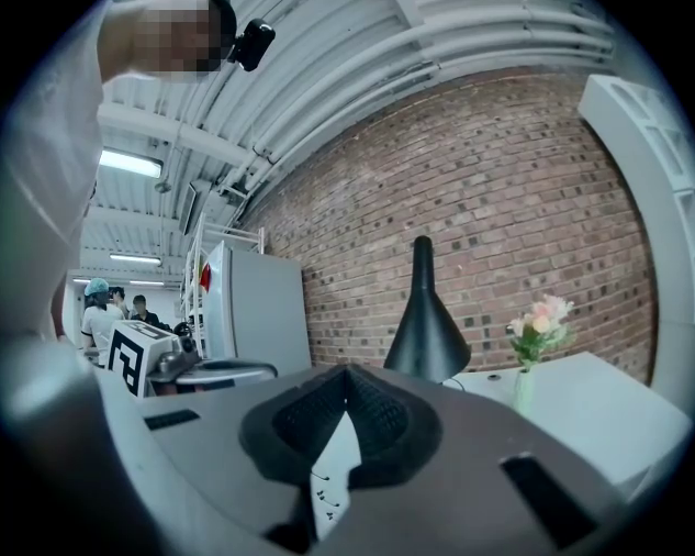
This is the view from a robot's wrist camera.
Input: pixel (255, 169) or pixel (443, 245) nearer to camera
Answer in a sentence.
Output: It looks like pixel (443, 245) is nearer.
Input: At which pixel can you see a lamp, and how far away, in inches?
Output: (426, 322), 9.4 in
